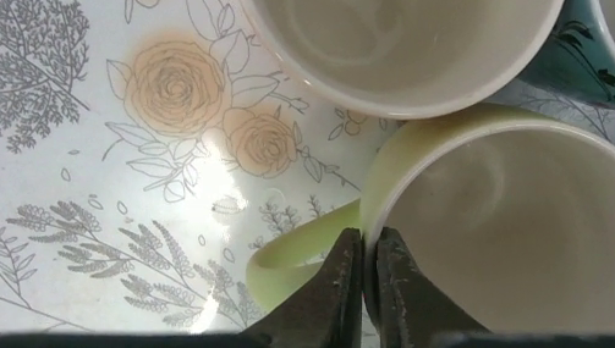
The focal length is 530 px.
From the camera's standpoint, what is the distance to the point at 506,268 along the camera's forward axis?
0.577ft

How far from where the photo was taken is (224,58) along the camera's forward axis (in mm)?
221

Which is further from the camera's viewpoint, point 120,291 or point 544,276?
point 120,291

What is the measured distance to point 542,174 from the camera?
0.169 meters

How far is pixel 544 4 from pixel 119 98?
0.165m

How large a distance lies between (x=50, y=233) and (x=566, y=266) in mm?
198

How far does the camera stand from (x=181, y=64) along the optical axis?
0.220m

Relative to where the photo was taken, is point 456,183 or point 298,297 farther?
point 456,183

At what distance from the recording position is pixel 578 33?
5.09 inches

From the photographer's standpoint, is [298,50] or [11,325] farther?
[11,325]

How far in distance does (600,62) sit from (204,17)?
15.0 cm

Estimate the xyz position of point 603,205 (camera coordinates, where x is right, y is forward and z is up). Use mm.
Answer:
(87, 147, -9)

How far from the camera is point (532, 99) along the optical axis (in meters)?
0.234

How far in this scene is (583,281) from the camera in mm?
152

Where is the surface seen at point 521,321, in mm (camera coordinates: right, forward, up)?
(68, 160, -47)

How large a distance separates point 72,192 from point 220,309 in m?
0.078

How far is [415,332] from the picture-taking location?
0.240ft

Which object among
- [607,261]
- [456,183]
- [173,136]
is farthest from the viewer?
[173,136]

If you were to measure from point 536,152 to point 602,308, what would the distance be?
0.171ft

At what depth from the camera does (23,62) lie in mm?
216

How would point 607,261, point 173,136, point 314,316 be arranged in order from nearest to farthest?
1. point 314,316
2. point 607,261
3. point 173,136

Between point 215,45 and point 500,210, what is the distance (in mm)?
130

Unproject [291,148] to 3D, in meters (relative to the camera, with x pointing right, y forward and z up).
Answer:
(-0.006, 0.229, 0.011)
